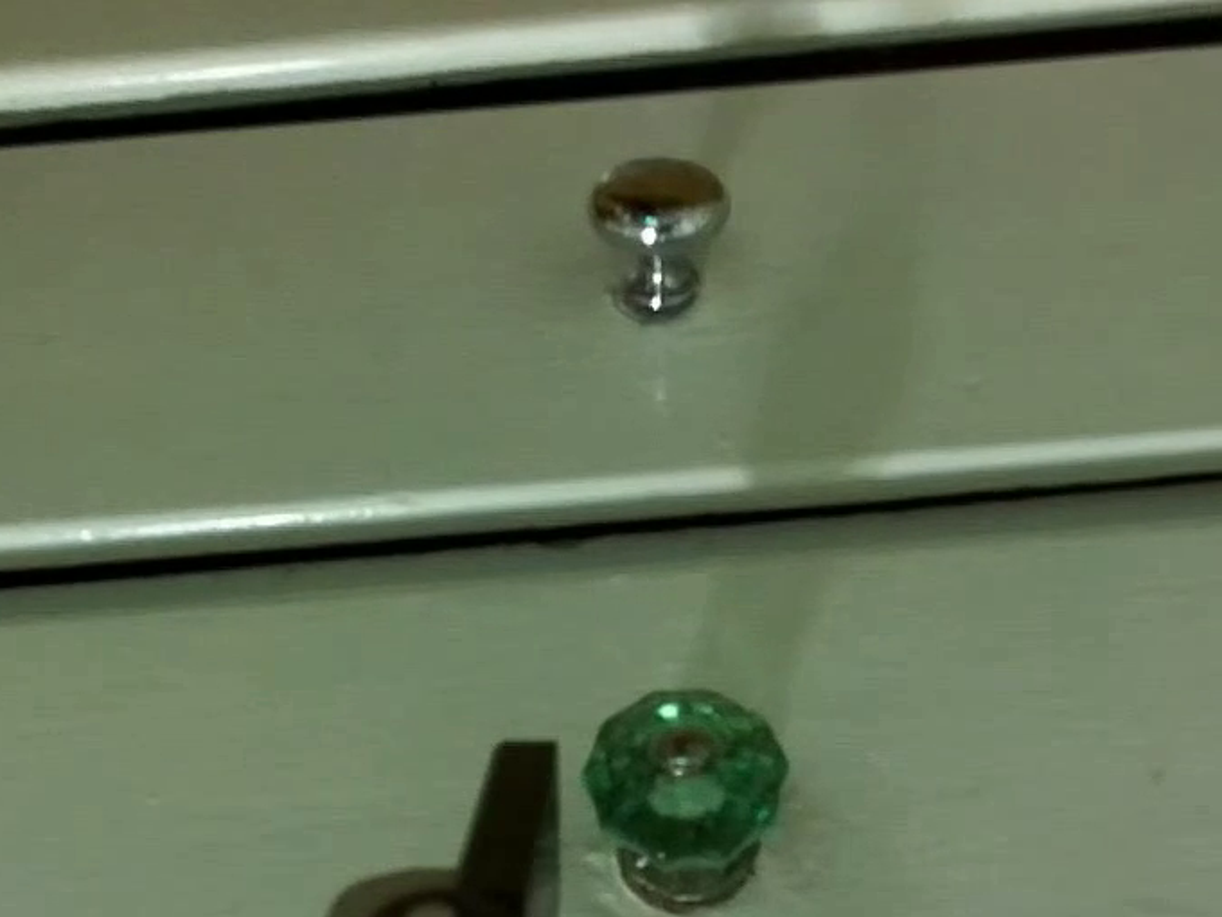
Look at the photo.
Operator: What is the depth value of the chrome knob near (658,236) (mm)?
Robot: 277 millimeters
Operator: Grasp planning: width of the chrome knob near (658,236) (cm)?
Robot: 2.5 centimeters
